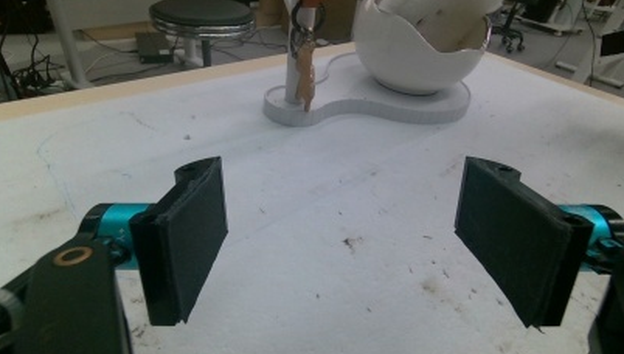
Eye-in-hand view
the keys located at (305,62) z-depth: 29 centimetres
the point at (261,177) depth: 24 centimetres
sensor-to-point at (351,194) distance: 24 centimetres
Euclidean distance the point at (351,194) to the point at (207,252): 16 centimetres
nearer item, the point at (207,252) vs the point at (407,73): the point at (207,252)
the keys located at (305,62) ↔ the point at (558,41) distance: 430 centimetres
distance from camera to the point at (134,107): 30 centimetres
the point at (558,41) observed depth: 347 centimetres
